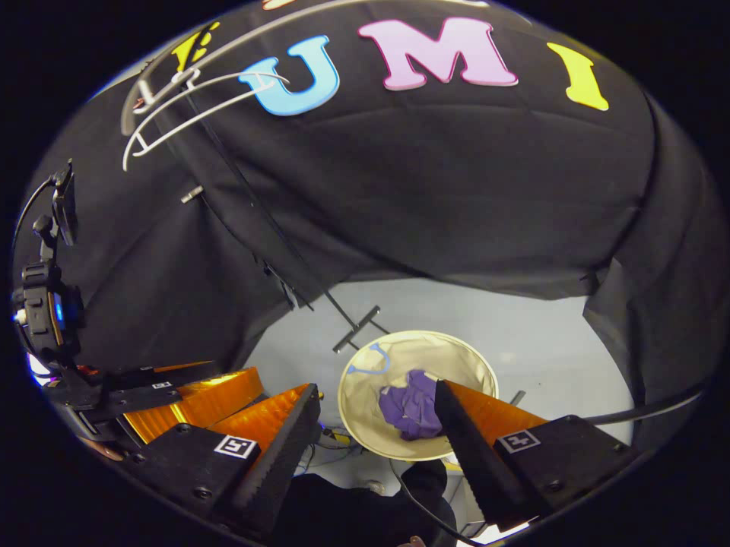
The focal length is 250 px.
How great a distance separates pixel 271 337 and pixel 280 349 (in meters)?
0.115

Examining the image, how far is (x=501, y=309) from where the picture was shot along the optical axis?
0.944 meters

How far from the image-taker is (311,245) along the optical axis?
106.6 centimetres

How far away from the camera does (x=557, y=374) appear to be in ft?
1.972

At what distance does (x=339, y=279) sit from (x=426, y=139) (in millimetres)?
874

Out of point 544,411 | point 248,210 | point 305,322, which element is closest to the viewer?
point 544,411

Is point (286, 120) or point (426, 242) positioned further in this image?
point (426, 242)

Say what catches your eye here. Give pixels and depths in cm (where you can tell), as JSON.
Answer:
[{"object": "crumpled purple garment", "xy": [411, 406], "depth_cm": 64.2}, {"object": "round beige laundry hamper", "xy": [450, 352], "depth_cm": 57.0}, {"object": "bare white hanger", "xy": [203, 110]}]

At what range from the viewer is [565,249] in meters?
0.721

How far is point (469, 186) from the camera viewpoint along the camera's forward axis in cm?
66.7

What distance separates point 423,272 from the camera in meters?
1.162

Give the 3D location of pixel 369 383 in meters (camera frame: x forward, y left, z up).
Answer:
(0.641, -0.013, -0.361)

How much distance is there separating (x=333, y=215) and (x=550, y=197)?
79.9 centimetres

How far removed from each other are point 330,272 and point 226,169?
0.730 m

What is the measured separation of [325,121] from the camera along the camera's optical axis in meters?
0.591

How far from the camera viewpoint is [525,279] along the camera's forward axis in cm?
94.5

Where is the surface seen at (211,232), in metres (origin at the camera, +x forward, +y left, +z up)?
(0.938, 0.698, 0.214)

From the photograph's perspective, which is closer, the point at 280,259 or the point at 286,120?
the point at 286,120
